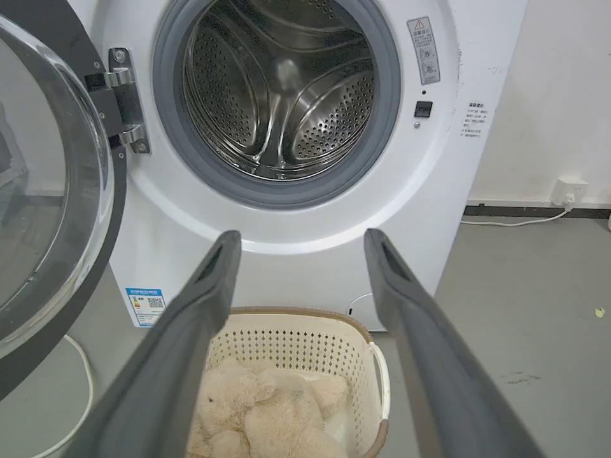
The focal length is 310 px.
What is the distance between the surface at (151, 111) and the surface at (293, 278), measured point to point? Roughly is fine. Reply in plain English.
It's about 350 millimeters.
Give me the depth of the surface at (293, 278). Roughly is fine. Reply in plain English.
It's about 568 millimeters away.
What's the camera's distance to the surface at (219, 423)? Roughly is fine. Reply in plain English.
The depth is 435 millimeters.
